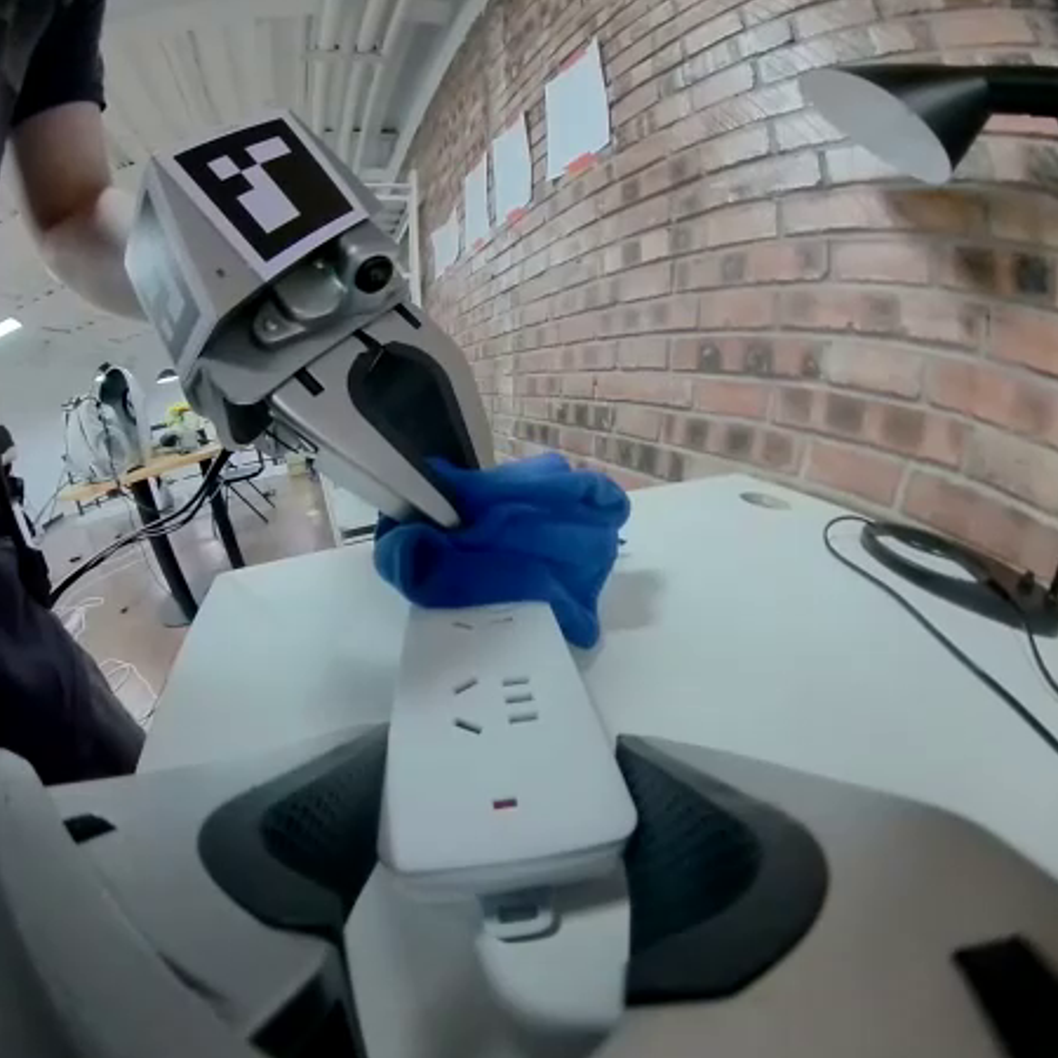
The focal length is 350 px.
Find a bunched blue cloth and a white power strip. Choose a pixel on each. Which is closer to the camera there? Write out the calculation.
Bunched blue cloth: pixel (499, 544), depth ≈ 14.9 cm
White power strip: pixel (494, 715), depth ≈ 9.3 cm
Compare the depths: 9.3 < 14.9
Answer: white power strip
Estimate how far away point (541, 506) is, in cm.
14.9
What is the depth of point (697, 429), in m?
0.49
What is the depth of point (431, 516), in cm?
14.9
